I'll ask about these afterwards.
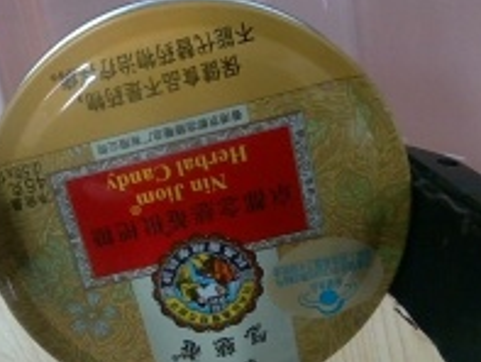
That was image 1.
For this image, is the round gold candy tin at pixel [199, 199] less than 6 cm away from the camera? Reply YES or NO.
NO
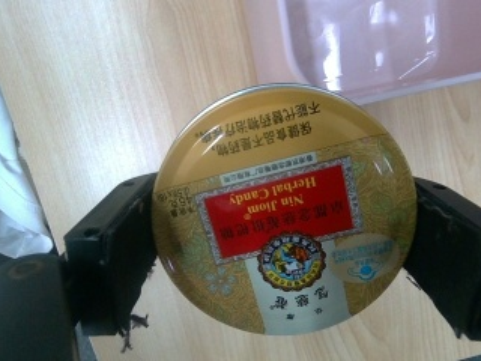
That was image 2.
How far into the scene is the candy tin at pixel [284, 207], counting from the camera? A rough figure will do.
about 8 cm
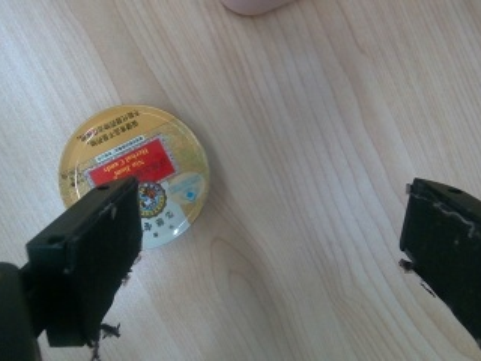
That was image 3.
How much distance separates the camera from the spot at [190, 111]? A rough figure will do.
about 18 cm
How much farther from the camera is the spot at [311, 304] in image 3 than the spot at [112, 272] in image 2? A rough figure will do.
13 cm
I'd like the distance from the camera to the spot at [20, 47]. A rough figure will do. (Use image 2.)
about 24 cm
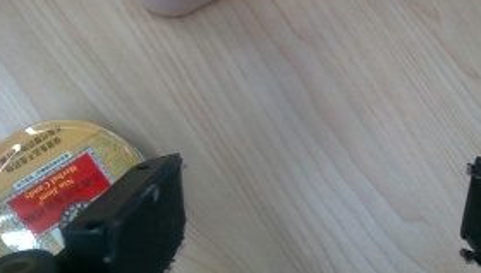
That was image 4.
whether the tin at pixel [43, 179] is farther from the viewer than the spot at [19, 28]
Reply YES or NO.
NO
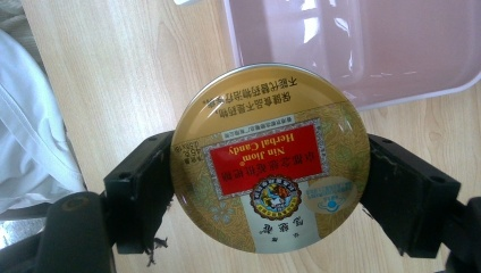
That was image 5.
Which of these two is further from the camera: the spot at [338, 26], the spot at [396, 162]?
the spot at [338, 26]
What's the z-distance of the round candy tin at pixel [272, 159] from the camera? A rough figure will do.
about 8 cm
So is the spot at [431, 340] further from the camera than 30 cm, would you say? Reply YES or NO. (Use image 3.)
NO
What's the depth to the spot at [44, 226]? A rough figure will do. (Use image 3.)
about 17 cm
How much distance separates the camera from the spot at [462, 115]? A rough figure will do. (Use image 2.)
about 27 cm
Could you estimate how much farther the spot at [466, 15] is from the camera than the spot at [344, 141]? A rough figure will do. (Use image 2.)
about 17 cm
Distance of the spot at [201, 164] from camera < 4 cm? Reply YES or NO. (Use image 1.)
NO
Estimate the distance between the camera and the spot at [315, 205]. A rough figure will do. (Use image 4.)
about 21 cm
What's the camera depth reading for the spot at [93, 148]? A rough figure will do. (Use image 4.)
about 17 cm
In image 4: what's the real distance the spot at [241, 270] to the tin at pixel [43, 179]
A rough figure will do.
about 10 cm
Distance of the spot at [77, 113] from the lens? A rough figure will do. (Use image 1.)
about 7 cm
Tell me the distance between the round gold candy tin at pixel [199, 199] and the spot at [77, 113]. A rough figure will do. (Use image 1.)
about 2 cm
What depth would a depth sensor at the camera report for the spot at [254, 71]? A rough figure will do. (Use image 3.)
about 19 cm
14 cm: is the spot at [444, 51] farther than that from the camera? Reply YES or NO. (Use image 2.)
YES
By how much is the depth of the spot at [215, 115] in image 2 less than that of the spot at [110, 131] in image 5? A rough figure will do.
19 cm
